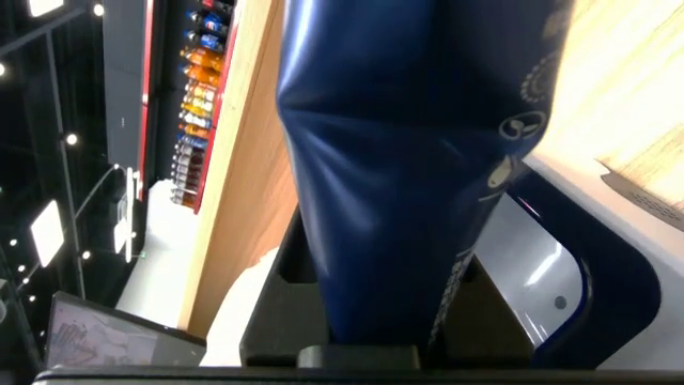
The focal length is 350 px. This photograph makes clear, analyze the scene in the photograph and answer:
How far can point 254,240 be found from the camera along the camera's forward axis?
0.560 meters

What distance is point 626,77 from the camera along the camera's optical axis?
15.7cm

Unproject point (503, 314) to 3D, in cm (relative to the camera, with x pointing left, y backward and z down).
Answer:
(-3.4, -7.3, 2.6)

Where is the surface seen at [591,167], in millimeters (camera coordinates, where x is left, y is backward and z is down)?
(-105, -145, -11)

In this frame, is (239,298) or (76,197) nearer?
(239,298)

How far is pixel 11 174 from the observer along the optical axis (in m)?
3.399

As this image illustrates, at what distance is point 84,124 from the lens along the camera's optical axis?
4006 millimetres

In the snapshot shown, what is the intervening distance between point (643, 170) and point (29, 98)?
4605 mm

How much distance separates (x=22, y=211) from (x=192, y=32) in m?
3.251

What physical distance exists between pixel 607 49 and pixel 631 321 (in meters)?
0.150

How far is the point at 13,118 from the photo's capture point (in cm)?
325.5

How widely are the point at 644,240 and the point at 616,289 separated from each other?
14 millimetres

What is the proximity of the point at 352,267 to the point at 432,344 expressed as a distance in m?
0.026

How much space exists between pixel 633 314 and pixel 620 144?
104 mm

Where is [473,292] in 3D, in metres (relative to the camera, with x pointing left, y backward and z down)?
(-0.030, -0.078, 0.022)

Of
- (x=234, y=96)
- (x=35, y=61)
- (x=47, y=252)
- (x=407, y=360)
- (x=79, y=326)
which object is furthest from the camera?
(x=47, y=252)

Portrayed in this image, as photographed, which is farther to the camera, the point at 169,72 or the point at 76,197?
the point at 76,197

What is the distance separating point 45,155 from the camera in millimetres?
3706

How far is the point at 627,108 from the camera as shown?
153 mm

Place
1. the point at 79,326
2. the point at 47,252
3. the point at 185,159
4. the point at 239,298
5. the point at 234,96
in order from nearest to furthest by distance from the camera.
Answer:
the point at 234,96
the point at 239,298
the point at 79,326
the point at 185,159
the point at 47,252

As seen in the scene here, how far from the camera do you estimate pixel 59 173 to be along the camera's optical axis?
3.927 metres

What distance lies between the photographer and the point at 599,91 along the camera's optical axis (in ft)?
0.553

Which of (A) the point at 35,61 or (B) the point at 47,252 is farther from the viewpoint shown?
(B) the point at 47,252
